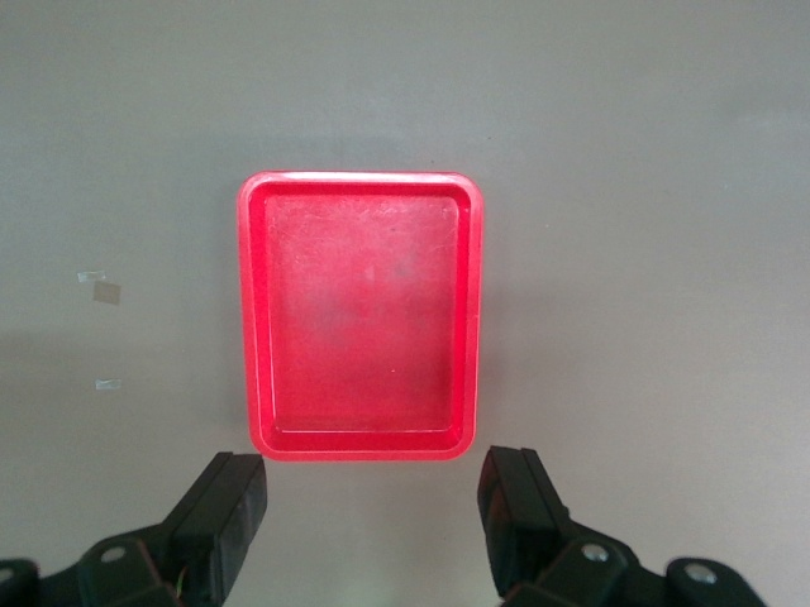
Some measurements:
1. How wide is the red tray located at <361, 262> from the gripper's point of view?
Around 0.263 m.
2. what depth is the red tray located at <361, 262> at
Around 0.563 m.
